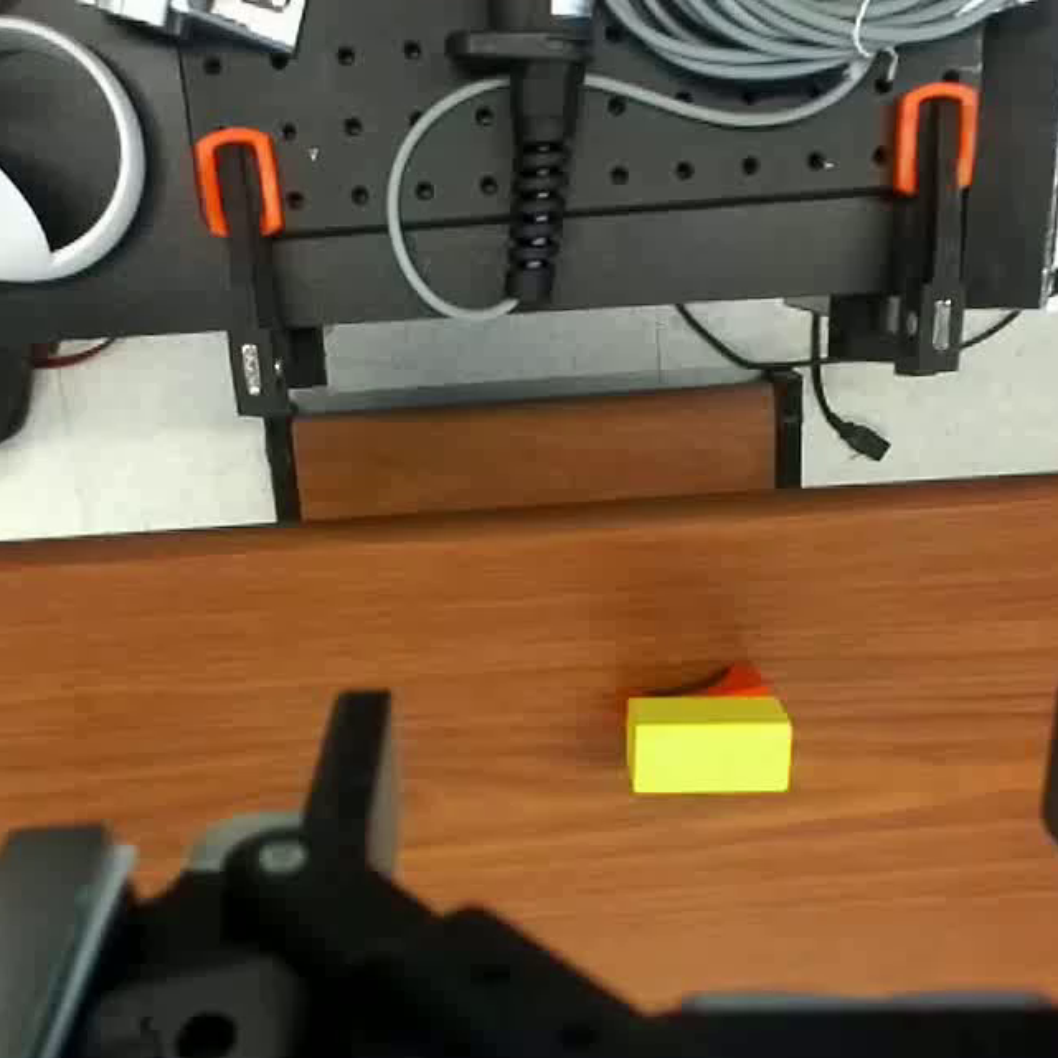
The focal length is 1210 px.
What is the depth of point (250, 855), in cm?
11.2
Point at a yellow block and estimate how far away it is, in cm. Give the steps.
Position in the image: (710, 745)
Endpoints: (628, 745), (791, 745)
Size in the image = 791 − 628 = 163 px
Actual size ≈ 6.3 cm
Depth = focal length × actual size / size in the image = 1210 × 6.3 / 163 = 46.8 cm
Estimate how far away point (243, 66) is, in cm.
47.3
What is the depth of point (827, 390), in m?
1.29
